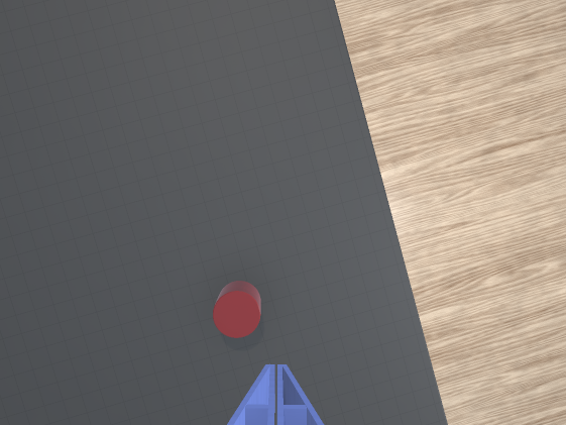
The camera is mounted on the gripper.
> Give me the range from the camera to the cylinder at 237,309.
30.5 centimetres
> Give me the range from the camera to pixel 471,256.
113.7 centimetres
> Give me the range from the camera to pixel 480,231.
113.4 centimetres
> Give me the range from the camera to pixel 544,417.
118.2 centimetres
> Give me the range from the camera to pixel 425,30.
108.8 centimetres
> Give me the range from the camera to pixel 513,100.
111.6 centimetres
